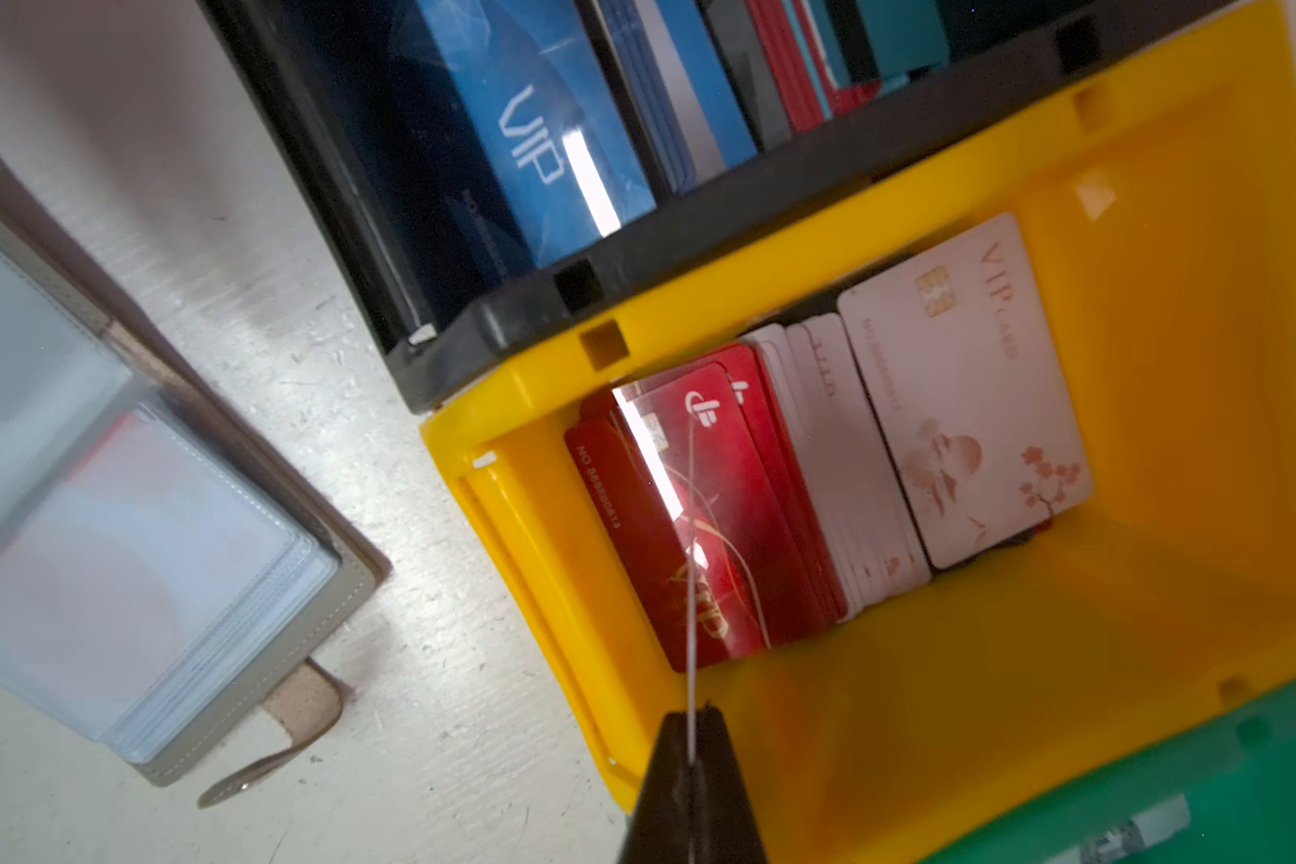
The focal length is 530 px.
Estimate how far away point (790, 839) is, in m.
0.12
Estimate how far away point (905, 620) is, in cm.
16.5
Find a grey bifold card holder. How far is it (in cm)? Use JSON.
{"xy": [162, 569], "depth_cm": 15.9}
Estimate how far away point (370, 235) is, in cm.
11.9
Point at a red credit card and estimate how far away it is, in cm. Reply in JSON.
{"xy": [689, 413], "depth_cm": 15.6}
